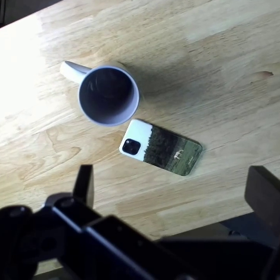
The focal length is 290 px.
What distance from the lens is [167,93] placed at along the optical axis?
52.1 centimetres

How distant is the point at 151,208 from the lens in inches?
24.11

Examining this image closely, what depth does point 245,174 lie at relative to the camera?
23.38 inches

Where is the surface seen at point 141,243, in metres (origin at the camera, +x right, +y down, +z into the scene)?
(0.000, 0.031, 0.085)

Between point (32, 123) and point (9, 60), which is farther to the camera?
point (32, 123)

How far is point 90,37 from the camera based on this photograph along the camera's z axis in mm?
476

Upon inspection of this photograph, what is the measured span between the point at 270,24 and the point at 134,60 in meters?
0.229

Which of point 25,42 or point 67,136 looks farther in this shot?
point 67,136

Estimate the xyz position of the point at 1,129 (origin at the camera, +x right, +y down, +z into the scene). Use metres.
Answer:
(-0.264, -0.020, 0.525)

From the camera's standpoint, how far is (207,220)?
0.633 m

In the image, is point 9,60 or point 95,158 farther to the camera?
point 95,158

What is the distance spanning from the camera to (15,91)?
501 millimetres

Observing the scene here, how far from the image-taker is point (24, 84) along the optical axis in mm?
497

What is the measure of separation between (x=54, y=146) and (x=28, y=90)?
4.59 inches

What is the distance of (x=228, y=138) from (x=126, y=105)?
22.6cm

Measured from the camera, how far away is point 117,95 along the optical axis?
20.19 inches

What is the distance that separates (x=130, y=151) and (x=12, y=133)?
0.229 metres

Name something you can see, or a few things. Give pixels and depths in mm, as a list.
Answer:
- phone (161,147): 550 mm
- mug (109,95): 511 mm
